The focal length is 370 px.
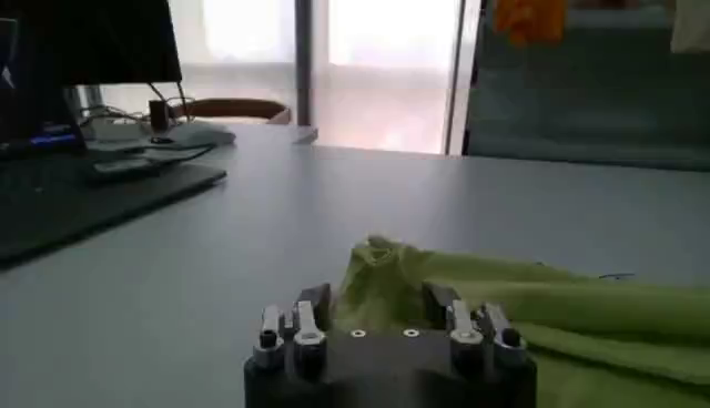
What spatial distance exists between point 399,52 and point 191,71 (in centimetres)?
109.2

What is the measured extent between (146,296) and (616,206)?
444 millimetres

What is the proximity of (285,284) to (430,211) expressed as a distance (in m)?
0.18

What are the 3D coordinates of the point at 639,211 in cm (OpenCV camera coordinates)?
(29.4, 0.3, 37.6)

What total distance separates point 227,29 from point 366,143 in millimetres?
883

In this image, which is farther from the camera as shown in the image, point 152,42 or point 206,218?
point 152,42

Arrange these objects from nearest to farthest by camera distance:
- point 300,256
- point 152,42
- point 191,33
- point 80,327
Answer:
point 80,327 < point 300,256 < point 152,42 < point 191,33

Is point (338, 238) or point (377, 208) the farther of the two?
point (377, 208)

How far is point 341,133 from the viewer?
183.7 centimetres

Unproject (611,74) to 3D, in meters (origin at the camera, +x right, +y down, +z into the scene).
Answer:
(0.940, -0.492, 1.333)

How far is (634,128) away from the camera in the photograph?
1260 mm

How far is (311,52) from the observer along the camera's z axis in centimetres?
173.3

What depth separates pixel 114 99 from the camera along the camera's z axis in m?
2.03

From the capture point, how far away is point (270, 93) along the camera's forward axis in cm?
186.1

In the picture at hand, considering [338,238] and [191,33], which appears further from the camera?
[191,33]

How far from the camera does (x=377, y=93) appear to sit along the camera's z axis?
5.654 ft

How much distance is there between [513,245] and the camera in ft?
0.99

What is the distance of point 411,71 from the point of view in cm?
165.0

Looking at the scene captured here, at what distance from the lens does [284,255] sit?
0.28 meters

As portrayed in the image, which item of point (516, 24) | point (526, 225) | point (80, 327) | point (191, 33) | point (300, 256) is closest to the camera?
point (80, 327)

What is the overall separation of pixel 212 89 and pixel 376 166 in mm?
1701

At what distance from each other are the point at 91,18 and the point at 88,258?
0.64 metres

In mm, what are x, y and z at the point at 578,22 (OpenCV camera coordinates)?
(774, -647, 1262)
